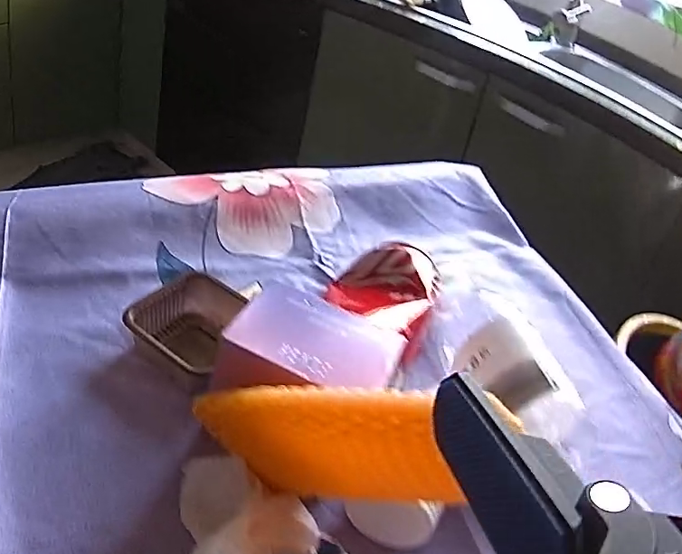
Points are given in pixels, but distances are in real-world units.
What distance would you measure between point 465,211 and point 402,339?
29.5 cm

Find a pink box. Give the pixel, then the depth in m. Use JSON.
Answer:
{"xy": [306, 348], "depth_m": 0.251}

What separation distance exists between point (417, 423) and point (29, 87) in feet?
5.732

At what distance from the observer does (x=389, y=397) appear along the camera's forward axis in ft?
0.629

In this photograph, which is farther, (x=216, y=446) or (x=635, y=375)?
(x=635, y=375)

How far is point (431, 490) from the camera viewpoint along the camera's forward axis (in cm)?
20.3

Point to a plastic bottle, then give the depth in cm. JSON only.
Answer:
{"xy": [505, 366], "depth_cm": 29.7}

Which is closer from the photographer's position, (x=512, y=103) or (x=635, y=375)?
(x=635, y=375)

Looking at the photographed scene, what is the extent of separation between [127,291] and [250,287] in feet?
0.284

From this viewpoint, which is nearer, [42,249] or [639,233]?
[42,249]

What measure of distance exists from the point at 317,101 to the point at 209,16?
0.421m

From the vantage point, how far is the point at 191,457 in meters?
0.273

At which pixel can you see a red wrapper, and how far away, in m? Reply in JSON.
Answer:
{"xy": [387, 285], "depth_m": 0.346}

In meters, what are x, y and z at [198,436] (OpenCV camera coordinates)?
(-0.073, 0.087, 0.285)

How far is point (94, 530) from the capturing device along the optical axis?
224mm

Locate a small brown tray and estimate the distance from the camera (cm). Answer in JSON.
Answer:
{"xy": [184, 330], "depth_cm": 34.0}

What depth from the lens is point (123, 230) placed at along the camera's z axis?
1.246ft

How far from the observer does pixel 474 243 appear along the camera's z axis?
50.9cm

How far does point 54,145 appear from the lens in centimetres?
166.5

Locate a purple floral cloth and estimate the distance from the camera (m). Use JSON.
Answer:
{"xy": [43, 321], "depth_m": 0.309}

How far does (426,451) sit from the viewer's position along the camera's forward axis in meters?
0.188

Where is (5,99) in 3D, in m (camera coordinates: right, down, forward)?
(-1.020, -0.549, 1.432)
